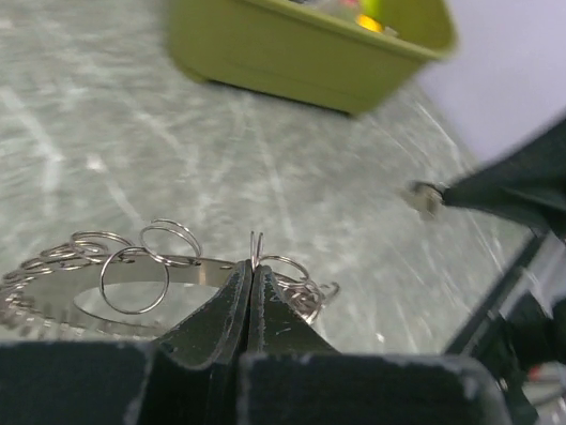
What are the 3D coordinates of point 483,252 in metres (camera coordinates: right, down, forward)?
(0.320, 0.064, 0.674)

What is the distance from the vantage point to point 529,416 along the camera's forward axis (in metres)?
0.564

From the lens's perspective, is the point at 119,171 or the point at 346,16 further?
the point at 346,16

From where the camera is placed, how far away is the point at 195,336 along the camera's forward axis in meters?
0.082

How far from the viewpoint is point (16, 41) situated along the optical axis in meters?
0.459

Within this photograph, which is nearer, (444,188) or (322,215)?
(444,188)

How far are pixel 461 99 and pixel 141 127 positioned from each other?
1.973ft

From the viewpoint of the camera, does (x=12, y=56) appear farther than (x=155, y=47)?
No

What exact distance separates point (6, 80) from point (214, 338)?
0.478 metres

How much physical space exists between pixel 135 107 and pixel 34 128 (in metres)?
0.112

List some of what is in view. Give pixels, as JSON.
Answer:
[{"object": "toothed metal keyring", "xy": [92, 290]}]

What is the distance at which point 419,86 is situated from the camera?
0.796 meters

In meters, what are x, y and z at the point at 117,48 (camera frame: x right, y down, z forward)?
(-0.206, -0.203, 0.516)

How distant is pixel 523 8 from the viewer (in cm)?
67.4

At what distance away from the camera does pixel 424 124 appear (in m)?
0.748

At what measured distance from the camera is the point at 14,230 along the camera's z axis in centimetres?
37.7

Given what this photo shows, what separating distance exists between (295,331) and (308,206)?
0.466m

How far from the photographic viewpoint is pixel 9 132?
413 millimetres
